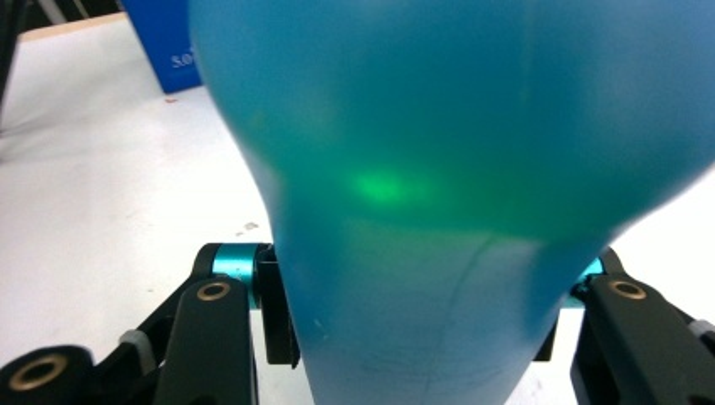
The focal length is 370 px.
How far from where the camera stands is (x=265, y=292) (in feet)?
0.28

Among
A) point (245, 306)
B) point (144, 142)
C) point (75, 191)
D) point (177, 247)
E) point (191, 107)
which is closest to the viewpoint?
point (245, 306)

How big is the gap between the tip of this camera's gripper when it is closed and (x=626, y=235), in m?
0.23

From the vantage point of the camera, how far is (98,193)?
27.8 cm

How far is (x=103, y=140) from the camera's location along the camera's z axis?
12.58 inches

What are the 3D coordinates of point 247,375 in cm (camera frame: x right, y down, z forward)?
(-1.5, 2.4, 5.0)

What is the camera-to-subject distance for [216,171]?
293mm

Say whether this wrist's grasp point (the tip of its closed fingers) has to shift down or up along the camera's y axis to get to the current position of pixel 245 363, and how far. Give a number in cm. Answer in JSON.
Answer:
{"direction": "down", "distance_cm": 1.6}

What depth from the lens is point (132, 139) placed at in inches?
12.66

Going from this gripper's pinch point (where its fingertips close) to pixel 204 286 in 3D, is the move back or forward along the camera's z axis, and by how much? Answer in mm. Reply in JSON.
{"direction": "back", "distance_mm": 43}

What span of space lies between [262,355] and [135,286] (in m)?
0.10

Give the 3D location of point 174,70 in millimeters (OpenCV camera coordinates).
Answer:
(-176, -127, 351)

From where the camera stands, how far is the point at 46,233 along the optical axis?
254 mm

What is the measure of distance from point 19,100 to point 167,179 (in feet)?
0.72

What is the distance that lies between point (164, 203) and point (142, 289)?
0.07m

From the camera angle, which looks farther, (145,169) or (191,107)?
(191,107)

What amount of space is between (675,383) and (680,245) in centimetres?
26.3

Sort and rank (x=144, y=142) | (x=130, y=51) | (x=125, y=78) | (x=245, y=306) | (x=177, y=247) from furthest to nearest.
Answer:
(x=130, y=51)
(x=125, y=78)
(x=144, y=142)
(x=177, y=247)
(x=245, y=306)

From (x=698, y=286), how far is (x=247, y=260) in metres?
0.28

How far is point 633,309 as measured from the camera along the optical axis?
0.214ft

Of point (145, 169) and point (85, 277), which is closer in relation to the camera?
point (85, 277)

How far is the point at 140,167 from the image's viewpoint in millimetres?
297

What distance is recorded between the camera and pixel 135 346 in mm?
65

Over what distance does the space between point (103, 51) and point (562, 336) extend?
21.14 inches

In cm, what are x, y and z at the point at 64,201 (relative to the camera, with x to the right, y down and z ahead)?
(-22.0, 0.0, 27.4)

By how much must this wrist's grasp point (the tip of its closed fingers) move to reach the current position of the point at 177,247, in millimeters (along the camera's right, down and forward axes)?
(-129, 24, 133)

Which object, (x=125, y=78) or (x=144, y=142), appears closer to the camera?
(x=144, y=142)
